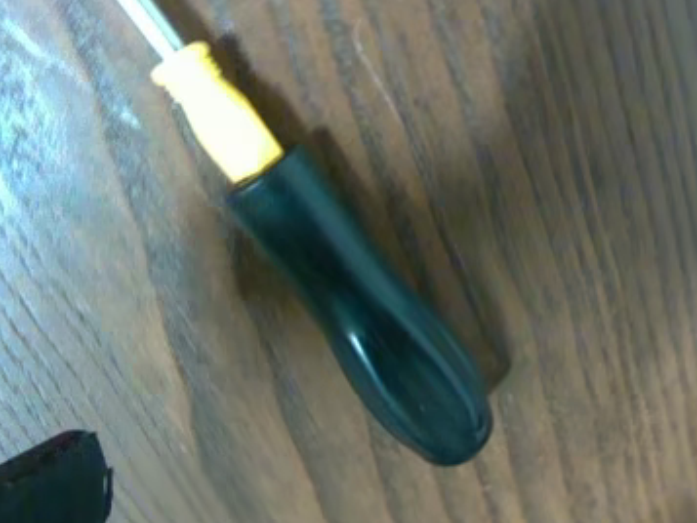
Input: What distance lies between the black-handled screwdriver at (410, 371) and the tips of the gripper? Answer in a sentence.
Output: From the fingertips, the distance to the black-handled screwdriver at (410, 371) comes to 3.1 cm.
